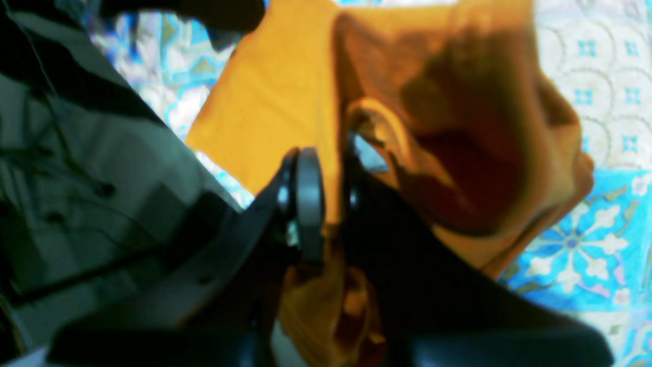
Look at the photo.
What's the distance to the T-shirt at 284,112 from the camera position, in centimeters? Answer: Depth: 19.5 cm.
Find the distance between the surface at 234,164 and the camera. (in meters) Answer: Its depth is about 0.207 m.
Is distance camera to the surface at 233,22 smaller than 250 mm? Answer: Yes.
